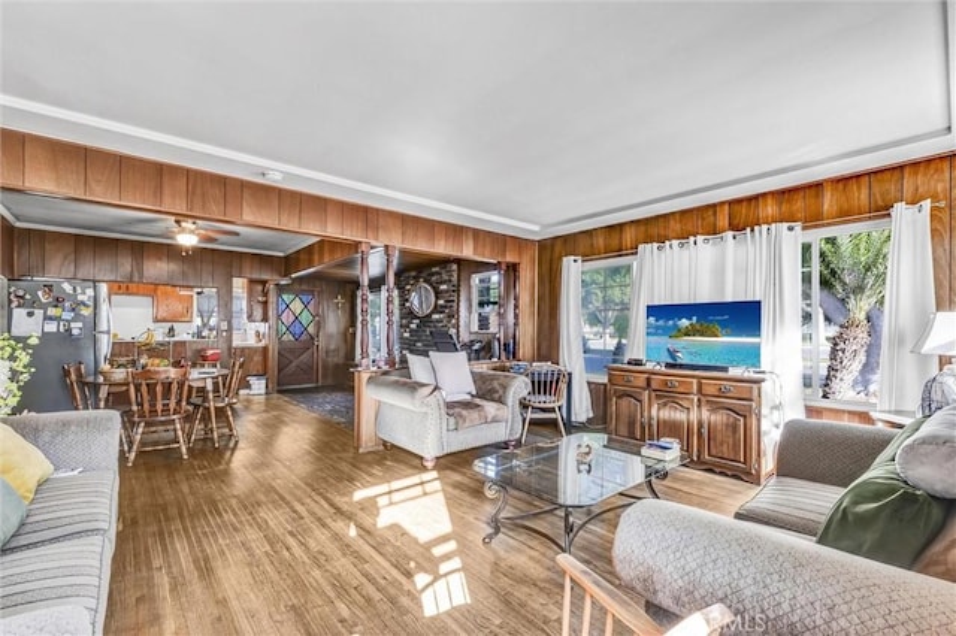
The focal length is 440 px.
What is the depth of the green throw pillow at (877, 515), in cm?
106.2
